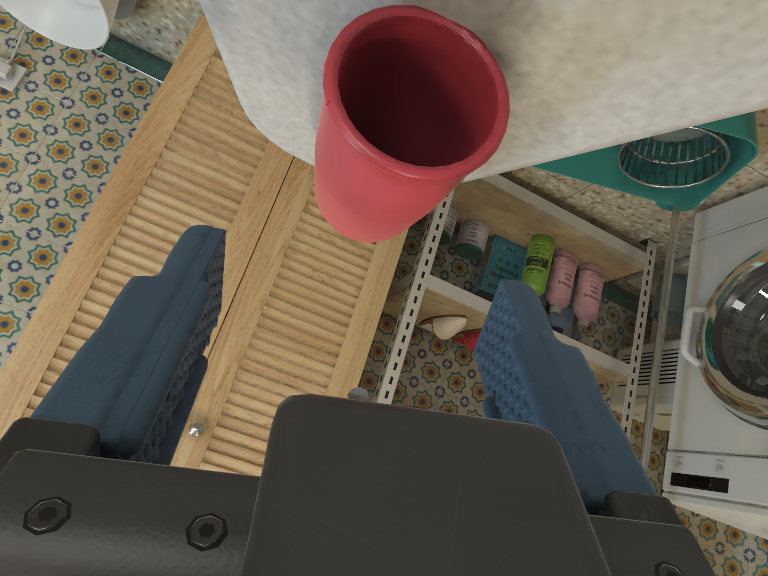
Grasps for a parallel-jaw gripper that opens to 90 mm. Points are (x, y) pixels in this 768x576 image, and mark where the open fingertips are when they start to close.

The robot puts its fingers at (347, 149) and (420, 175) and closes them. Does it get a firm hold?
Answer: No

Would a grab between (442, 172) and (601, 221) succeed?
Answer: No

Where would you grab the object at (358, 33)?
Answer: [[304, 108], [480, 183]]

